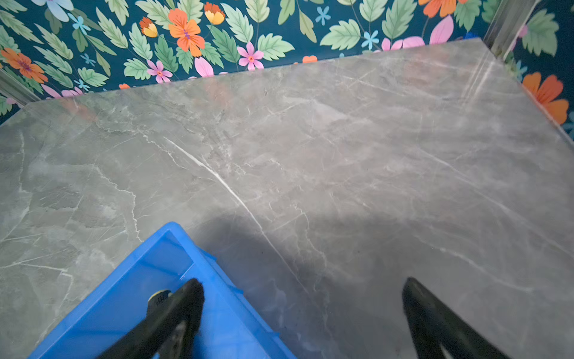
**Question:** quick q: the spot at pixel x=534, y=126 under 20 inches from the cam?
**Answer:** yes

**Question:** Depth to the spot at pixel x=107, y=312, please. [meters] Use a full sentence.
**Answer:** Seen from the camera, the spot at pixel x=107, y=312 lies at a depth of 0.160 meters.

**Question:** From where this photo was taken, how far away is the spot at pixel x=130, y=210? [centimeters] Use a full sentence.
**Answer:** The range from the camera to the spot at pixel x=130, y=210 is 27.3 centimeters.

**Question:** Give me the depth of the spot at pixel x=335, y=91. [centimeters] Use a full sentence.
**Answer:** The distance between the lens and the spot at pixel x=335, y=91 is 33.1 centimeters.

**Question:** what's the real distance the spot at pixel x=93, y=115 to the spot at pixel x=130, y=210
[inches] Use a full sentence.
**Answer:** The spot at pixel x=130, y=210 lies at a distance from the spot at pixel x=93, y=115 of about 13.1 inches.

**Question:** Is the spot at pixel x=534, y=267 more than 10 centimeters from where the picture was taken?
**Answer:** yes

